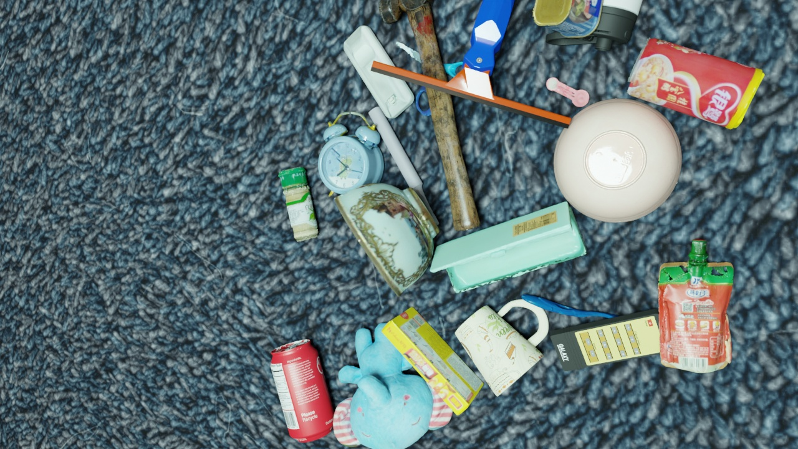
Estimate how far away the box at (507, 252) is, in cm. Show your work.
Opposite edges: (429, 270), (576, 221)
Real span ≈ 19.8 cm
Apparent span = √((576 − 429)² + (270 − 221)²) = 155 px
Focal length ≈ 570 px
Depth = focal length × real span ÷ apparent span = 570 × 19.8 ÷ 155 = 72.8 cm
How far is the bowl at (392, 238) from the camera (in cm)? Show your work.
Opposite edges: (356, 188), (418, 280)
Real span ≈ 14.8 cm
Apparent span = √((418 − 356)² + (280 − 188)²) = 111 px
Depth = focal length × real span ÷ apparent span = 570 × 14.8 ÷ 111 = 76.0 cm
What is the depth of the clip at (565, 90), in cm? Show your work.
Opposite edges: (545, 82), (588, 101)
Real span ≈ 5.8 cm
Apparent span = √((588 − 545)² + (101 − 82)²) = 47 px
Depth = focal length × real span ÷ apparent span = 570 × 5.8 ÷ 47 = 70.3 cm
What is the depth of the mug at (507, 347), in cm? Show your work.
Opposite edges: (472, 361), (545, 312)
Real span ≈ 11.7 cm
Apparent span = √((545 − 472)² + (361 − 312)²) = 88 px
Depth = focal length × real span ÷ apparent span = 570 × 11.7 ÷ 88 = 75.8 cm
